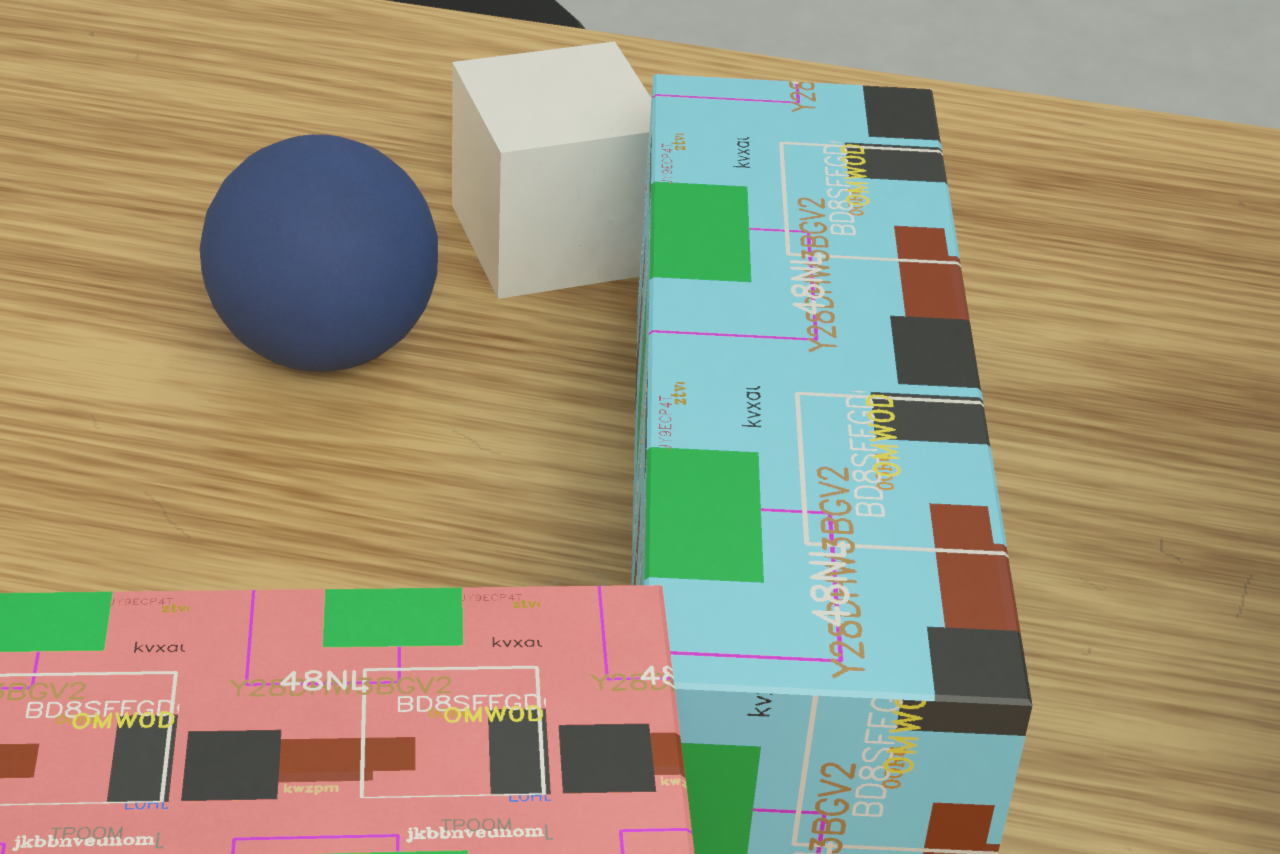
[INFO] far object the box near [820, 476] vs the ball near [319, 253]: the ball
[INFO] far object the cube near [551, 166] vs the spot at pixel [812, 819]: the cube near [551, 166]
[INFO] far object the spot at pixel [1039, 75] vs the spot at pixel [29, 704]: the spot at pixel [1039, 75]
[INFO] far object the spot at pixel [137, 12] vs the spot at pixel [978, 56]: the spot at pixel [978, 56]
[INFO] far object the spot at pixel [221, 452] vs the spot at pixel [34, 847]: the spot at pixel [221, 452]
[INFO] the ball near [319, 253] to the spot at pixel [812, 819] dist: 188 mm
